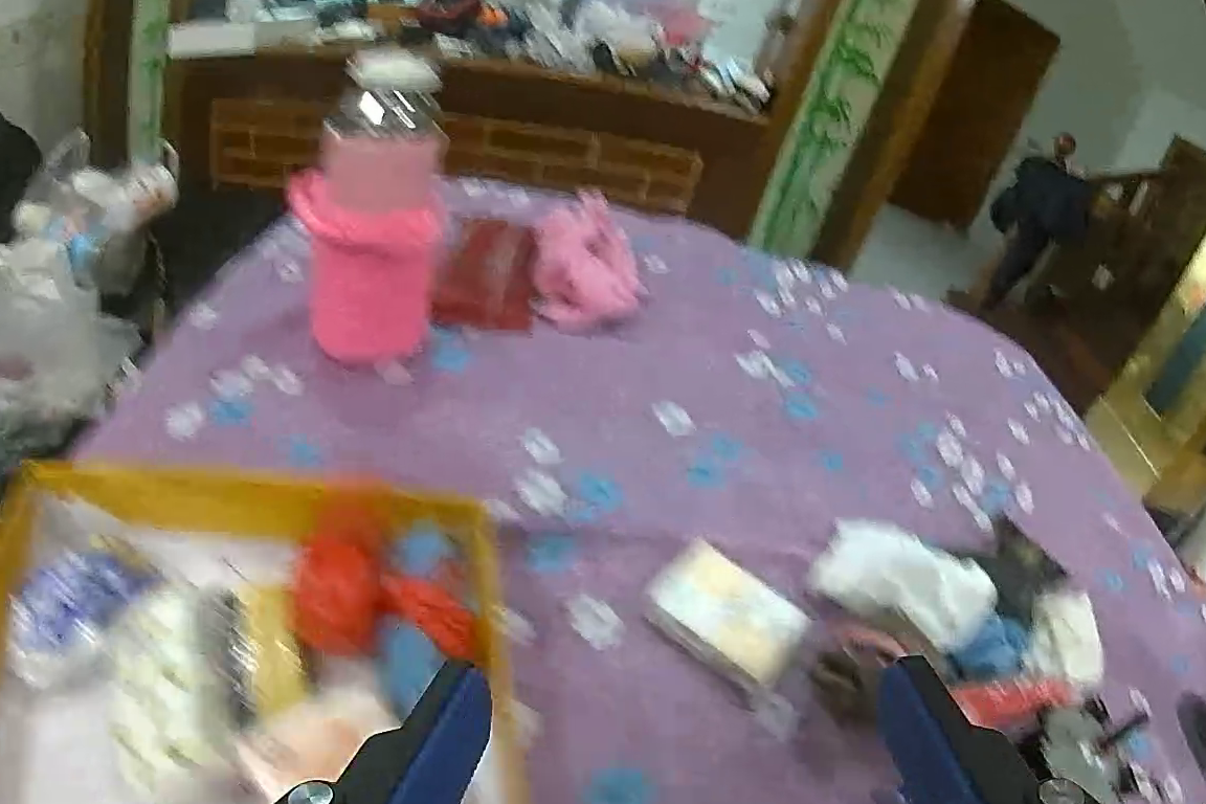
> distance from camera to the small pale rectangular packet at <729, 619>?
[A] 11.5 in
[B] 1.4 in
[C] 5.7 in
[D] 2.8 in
A
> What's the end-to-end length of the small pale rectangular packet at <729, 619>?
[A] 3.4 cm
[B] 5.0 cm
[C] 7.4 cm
C
